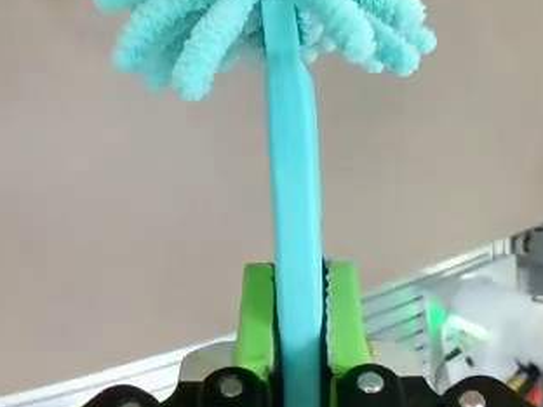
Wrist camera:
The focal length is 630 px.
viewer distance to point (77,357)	23.9 inches
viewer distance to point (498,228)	36.0 inches
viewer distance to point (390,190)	31.3 inches
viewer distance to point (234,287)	27.2 inches
